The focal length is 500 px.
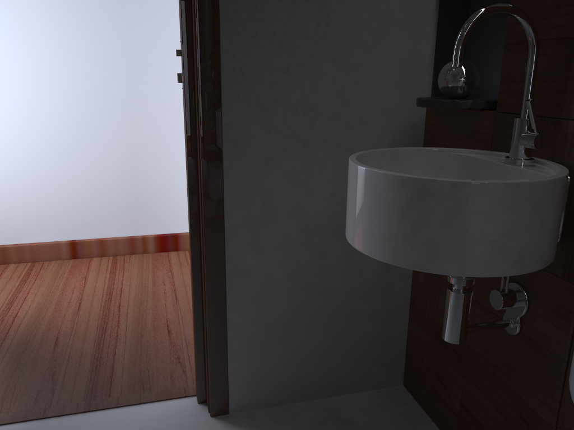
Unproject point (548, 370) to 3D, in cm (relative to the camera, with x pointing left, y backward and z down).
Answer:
(-56, -106, 33)

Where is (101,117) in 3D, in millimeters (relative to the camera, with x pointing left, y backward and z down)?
(1014, -2713, -531)

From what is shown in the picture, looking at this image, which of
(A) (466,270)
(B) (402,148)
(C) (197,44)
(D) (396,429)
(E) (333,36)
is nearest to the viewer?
(A) (466,270)

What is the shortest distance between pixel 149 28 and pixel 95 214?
107 centimetres

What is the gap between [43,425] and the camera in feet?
4.95

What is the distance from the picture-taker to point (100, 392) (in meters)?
1.66

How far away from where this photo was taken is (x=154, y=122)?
2.79m

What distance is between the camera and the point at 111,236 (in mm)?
2896

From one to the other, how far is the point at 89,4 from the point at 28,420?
2014 millimetres

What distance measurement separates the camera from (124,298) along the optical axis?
2.36 metres

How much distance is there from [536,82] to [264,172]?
2.29 ft

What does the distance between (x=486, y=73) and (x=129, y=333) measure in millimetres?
1631

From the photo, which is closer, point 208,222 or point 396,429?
point 208,222

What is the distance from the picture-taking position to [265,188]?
1.40m

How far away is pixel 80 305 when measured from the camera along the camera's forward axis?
7.47 ft

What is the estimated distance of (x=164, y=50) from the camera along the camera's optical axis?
2708 mm

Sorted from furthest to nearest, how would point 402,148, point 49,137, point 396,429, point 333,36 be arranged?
point 49,137
point 396,429
point 333,36
point 402,148

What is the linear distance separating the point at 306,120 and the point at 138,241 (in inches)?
72.5

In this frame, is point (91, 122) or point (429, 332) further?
point (91, 122)

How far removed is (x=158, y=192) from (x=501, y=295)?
7.20 feet

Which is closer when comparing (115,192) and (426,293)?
(426,293)

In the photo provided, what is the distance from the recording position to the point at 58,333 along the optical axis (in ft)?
6.68

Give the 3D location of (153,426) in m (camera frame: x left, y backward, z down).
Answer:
(0.41, -1.51, 0.64)
